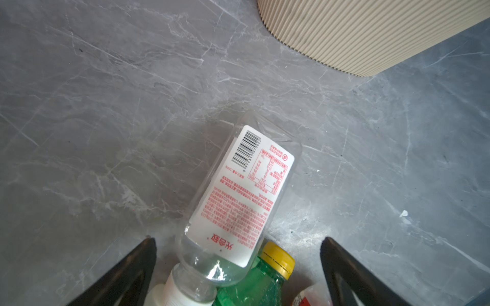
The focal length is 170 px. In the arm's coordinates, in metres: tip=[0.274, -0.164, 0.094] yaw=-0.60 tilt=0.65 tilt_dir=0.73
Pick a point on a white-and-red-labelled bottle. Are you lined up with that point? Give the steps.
White-and-red-labelled bottle: at (240, 191)
Spot straight below the gripper: (228, 231)
Gap right in the image: about 0.009 m
Gap up in the image: about 0.027 m
Image right, in the arm's axes = (cos(yaw), sin(yaw)) = (cos(-0.60), sin(-0.60)) = (0.825, -0.565)
Image up, in the arm's axes = (-sin(yaw), cos(yaw)) = (0.565, 0.825)
Move = gap right * image right + gap up * image up = 0.009 * (0.825, -0.565) + 0.027 * (0.565, 0.825) = (0.023, 0.017) m
Goal = tip + move = (0.274, -0.164) + (0.023, 0.017) = (0.297, -0.147) m
Distance to move = sqrt(0.023^2 + 0.017^2) = 0.029 m
Lined up (within 0.02 m)? 0.029 >= 0.02, so no
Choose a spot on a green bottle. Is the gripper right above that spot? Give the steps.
Green bottle: at (257, 291)
Spot straight below the gripper: (228, 231)
Gap right in the image: about 0.026 m
Gap up in the image: about -0.048 m
Image right, in the arm's axes = (cos(yaw), sin(yaw)) = (cos(-0.60), sin(-0.60)) = (0.825, -0.565)
Image up, in the arm's axes = (-sin(yaw), cos(yaw)) = (0.565, 0.825)
Move = gap right * image right + gap up * image up = 0.026 * (0.825, -0.565) + (-0.048) * (0.565, 0.825) = (-0.006, -0.054) m
Goal = tip + move = (0.274, -0.164) + (-0.006, -0.054) = (0.268, -0.218) m
Distance to move = sqrt((-0.006)^2 + (-0.054)^2) = 0.054 m
Lined up (within 0.02 m)? 0.054 >= 0.02, so no
